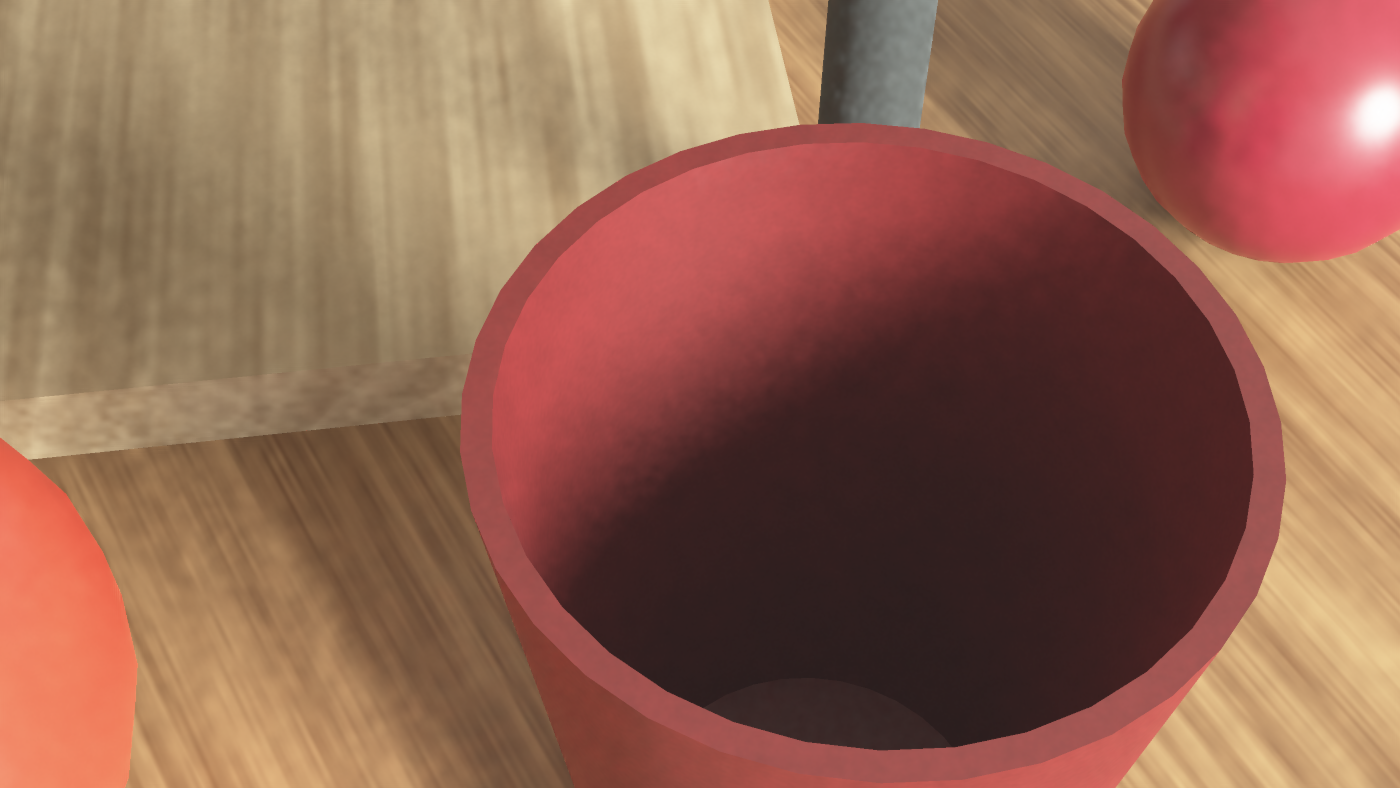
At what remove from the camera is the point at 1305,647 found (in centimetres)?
27.7

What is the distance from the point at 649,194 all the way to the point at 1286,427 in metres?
0.149

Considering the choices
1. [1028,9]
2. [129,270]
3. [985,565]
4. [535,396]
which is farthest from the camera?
[1028,9]

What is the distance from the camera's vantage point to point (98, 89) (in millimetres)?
327

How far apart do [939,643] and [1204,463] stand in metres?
0.073

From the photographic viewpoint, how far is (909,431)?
0.230 metres

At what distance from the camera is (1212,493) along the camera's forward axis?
185 mm

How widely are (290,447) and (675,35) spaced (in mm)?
104

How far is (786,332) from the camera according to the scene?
220 mm

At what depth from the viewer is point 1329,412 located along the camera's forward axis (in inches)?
12.00

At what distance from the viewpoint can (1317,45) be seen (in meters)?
0.283

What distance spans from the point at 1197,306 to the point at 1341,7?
119 mm

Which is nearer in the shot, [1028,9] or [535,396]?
[535,396]

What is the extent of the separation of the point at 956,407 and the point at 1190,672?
2.68 inches

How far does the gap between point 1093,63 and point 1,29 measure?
203 mm

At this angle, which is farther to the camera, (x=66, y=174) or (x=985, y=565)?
(x=66, y=174)

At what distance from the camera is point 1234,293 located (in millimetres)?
321

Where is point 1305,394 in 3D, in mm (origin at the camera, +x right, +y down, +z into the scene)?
(100, 0, 307)

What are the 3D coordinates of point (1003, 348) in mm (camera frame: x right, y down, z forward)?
(35, -5, 214)

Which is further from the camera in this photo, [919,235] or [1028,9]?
[1028,9]

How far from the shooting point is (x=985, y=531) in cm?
23.4

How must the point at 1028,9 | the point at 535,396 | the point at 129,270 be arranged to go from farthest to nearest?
the point at 1028,9
the point at 129,270
the point at 535,396

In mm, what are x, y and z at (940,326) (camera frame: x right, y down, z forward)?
(28, -8, 217)
